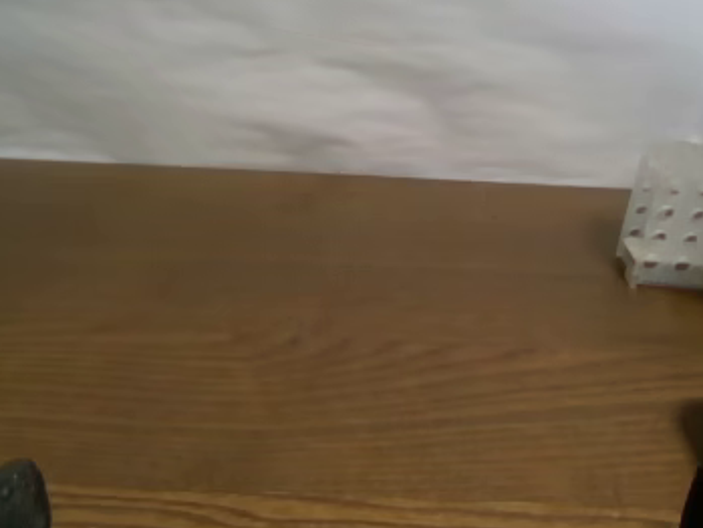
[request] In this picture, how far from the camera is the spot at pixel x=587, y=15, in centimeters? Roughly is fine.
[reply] ~55 cm.
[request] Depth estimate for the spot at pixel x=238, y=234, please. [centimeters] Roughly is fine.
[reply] ~52 cm.
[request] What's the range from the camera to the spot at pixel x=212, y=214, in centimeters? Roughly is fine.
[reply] ~55 cm.
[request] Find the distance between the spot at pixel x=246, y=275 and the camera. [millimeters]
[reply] ~470 mm.
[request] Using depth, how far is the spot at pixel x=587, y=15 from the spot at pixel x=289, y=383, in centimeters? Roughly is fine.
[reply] ~41 cm.
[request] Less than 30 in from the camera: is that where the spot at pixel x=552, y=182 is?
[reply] Yes.
